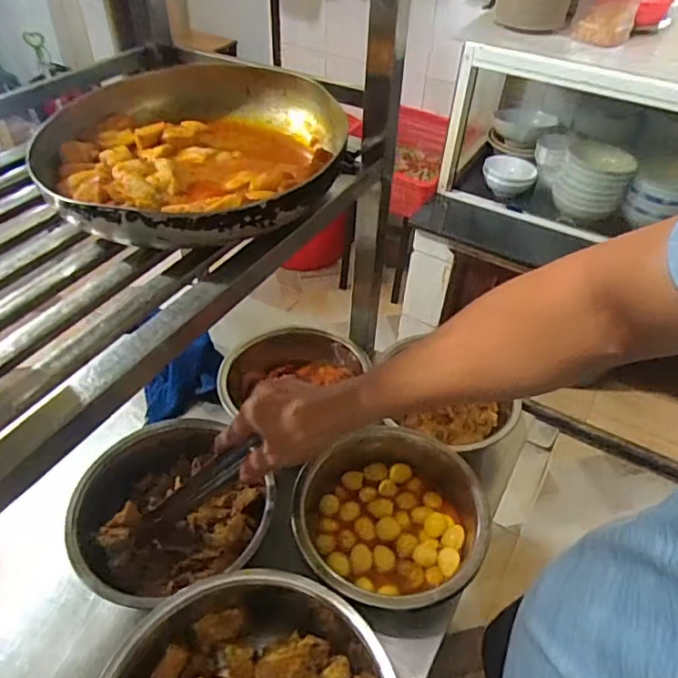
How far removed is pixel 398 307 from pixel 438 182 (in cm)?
56.6

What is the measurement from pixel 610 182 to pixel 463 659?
3.763 feet

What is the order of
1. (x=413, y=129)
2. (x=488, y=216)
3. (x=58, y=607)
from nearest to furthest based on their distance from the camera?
(x=58, y=607)
(x=488, y=216)
(x=413, y=129)

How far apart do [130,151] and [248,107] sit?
0.146m

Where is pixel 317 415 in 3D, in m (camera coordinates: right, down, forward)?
(-0.019, 0.065, 0.465)

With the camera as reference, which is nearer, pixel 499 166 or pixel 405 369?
pixel 405 369

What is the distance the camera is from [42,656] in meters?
0.515

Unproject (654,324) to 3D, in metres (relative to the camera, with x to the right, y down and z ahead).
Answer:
(0.208, -0.010, 0.359)

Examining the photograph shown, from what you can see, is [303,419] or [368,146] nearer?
[303,419]

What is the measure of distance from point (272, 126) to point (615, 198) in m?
1.078

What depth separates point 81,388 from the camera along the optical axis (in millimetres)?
352

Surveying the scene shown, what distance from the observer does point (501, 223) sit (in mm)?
1489

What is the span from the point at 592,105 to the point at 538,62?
0.393m

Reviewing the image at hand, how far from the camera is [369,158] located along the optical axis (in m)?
0.595

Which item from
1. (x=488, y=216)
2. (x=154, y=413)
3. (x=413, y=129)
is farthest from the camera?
(x=413, y=129)

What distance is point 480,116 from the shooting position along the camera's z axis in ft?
5.287

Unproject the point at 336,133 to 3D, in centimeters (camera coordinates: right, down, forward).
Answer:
(-0.3, -20.5, 54.4)

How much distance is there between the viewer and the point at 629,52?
1.263 m

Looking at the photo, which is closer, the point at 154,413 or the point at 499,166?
the point at 154,413

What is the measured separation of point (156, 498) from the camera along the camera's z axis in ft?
2.005

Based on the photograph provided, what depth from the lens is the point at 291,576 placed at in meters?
0.493

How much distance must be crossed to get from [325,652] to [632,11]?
4.901 ft

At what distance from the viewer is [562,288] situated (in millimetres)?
368
